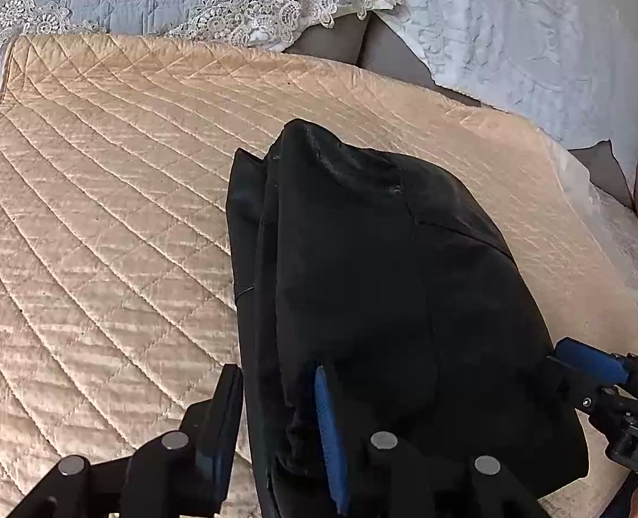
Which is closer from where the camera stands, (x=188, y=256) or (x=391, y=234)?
(x=391, y=234)

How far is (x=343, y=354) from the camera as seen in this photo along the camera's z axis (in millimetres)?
127

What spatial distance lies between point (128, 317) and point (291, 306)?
89mm

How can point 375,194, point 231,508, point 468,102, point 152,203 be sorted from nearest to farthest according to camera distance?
point 231,508 → point 375,194 → point 152,203 → point 468,102

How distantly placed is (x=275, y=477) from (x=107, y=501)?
58mm

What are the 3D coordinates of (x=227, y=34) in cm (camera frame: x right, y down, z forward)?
(-10.8, -29.6, 37.2)

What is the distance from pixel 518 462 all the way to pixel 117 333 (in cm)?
20.1

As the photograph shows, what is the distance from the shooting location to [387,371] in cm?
12.6

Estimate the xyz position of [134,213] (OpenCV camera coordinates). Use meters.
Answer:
(-0.124, -0.033, 0.211)

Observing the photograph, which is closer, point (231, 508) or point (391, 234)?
point (231, 508)

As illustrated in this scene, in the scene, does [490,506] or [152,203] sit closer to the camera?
[490,506]

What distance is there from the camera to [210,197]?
0.24 metres

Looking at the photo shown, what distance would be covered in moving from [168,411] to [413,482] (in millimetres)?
115

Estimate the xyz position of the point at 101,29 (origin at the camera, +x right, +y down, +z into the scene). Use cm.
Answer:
(-26.4, -30.5, 30.8)

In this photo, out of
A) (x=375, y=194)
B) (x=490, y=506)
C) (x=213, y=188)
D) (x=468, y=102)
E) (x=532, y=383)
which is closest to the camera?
(x=490, y=506)

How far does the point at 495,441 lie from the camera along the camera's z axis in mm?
119

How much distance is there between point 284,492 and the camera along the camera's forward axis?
9.3 cm

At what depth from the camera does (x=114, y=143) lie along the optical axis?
0.26 metres

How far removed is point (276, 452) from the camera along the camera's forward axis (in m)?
0.10

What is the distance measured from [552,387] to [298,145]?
18.9 centimetres

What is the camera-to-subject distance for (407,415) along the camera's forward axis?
0.12 m

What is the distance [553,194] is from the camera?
0.47 m

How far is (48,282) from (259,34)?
387 millimetres
